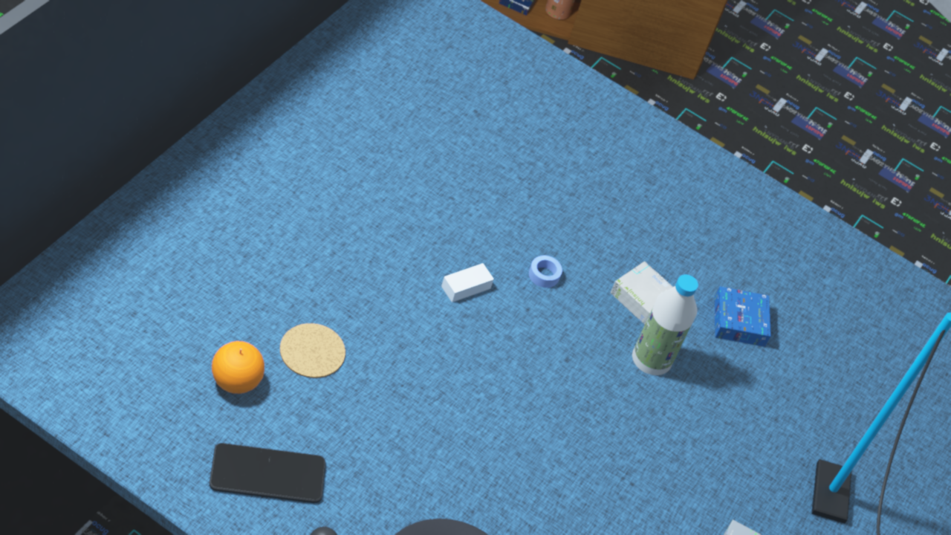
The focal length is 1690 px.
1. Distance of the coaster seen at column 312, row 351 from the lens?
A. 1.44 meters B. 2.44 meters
B
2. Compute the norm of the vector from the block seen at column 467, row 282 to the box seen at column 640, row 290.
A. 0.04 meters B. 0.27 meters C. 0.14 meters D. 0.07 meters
B
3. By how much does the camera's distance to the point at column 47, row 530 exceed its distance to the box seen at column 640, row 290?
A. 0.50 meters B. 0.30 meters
A
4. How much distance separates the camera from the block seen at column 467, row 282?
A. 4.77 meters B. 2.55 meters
B
